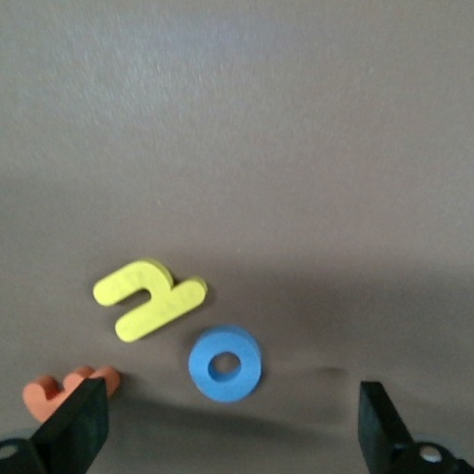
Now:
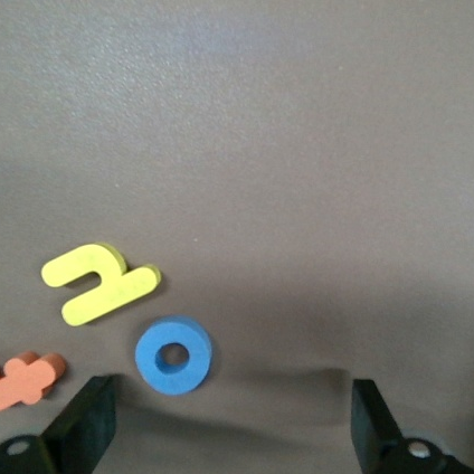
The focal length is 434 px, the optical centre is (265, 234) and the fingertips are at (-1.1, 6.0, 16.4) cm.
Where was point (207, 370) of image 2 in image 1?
[259, 376]
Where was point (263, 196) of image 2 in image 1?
[302, 202]
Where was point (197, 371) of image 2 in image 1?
[249, 378]
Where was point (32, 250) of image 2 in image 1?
[82, 271]
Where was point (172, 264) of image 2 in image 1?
[218, 275]
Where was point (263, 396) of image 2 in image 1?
[313, 398]
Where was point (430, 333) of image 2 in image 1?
out of view
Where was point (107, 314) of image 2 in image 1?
[159, 328]
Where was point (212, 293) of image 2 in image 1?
[259, 301]
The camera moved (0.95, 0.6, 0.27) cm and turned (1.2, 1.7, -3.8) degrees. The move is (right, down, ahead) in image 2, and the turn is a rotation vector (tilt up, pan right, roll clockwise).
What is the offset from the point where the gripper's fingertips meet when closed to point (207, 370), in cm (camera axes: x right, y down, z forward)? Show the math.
Match in image 1: (259, 376)
Lens distortion: small
Without the rotation = (259, 376) rotated by (-1.2, -1.7, 3.8) degrees = (236, 385)
Parallax in x = 236 − 207 = 29 px
Pixels from centre = 236 − 265 = -29 px
Depth = (focal length × move right − pixels from centre × move ahead) / parallax = (434 × 0.95 − (-29) × 0.27) / 29 = (412.3 − (-7.83)) / 29 = 420.13 / 29 = 14.5 cm
Right of the camera = (x − centre x) × depth / focal length = (207 − 265) × 14.5 / 434 = -1.9 cm
Down from the camera = (y − centre y) × depth / focal length = (370 − 234) × 14.5 / 434 = 4.5 cm
Offset = (right, down, depth) − fingertips = (-1.9, 4.5, 14.5) − (-1.1, 6.0, 16.4) = (-0.8, -1.5, -1.9) cm
If I closed now, would that point be between the fingertips? maybe
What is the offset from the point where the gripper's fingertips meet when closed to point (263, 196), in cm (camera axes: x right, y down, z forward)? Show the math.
Match in image 1: (302, 202)
Lens distortion: small
Without the rotation = (302, 202) rotated by (-1.2, -1.7, 3.8) degrees = (291, 213)
Parallax in x = 291 − 263 = 28 px
Pixels from centre = 291 − 265 = 26 px
Depth = (focal length × move right − pixels from centre × move ahead) / parallax = (434 × 0.95 − 26 × 0.27) / 28 = (412.3 − 7.02) / 28 = 405.28 / 28 = 14.5 cm
Right of the camera = (x − centre x) × depth / focal length = (263 − 265) × 14.5 / 434 = -0.1 cm
Down from the camera = (y − centre y) × depth / focal length = (196 − 234) × 14.5 / 434 = -1.3 cm
Offset = (right, down, depth) − fingertips = (-0.1, -1.3, 14.5) − (-1.1, 6.0, 16.4) = (1.0, -7.3, -1.9) cm
If I closed now, would that point be between the fingertips? no
